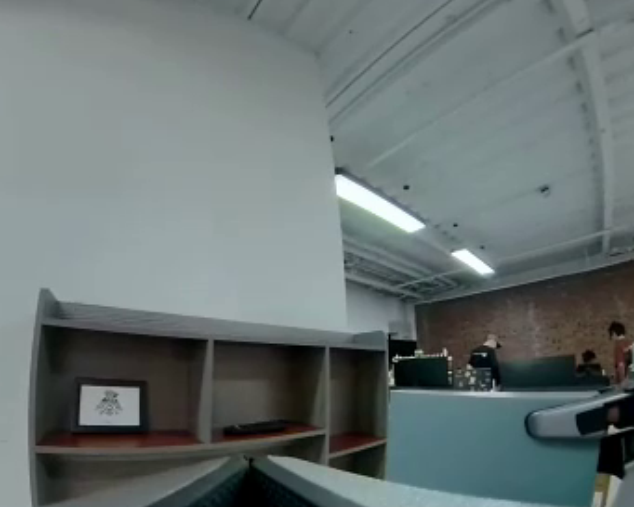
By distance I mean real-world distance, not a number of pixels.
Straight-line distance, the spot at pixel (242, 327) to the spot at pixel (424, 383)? Straight line: 8 ft.
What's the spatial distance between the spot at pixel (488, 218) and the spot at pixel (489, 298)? The distance is about 8 ft.
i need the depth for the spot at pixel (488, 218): It's about 11 ft away.
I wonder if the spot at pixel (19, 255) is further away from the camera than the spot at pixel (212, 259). No
